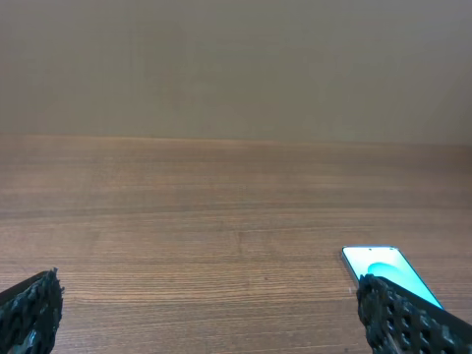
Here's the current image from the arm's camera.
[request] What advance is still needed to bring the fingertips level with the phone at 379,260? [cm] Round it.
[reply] 21 centimetres
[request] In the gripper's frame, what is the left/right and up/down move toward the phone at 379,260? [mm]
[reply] 181 millimetres right and 165 millimetres down
